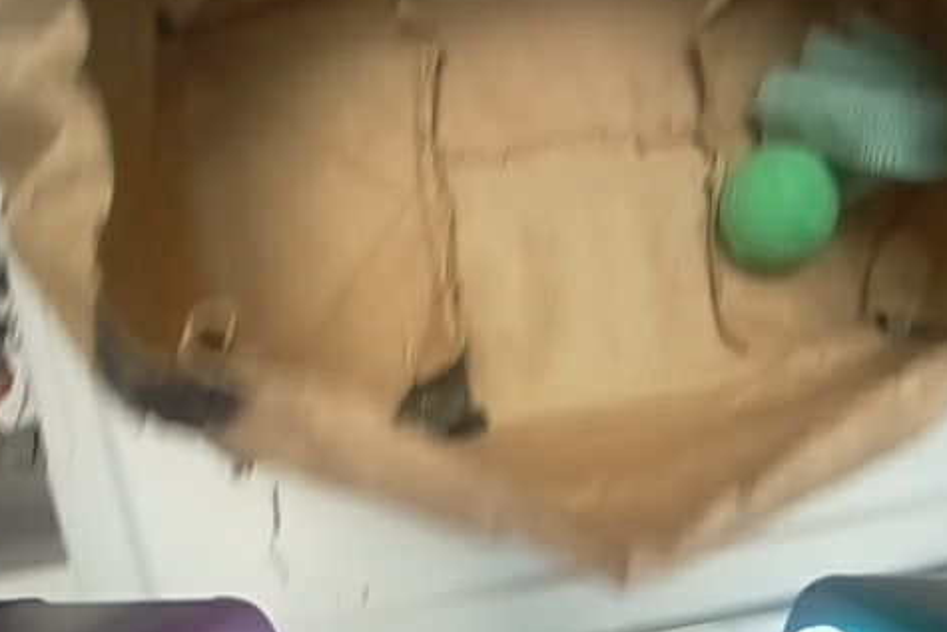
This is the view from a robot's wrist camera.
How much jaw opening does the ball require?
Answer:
4.2 centimetres
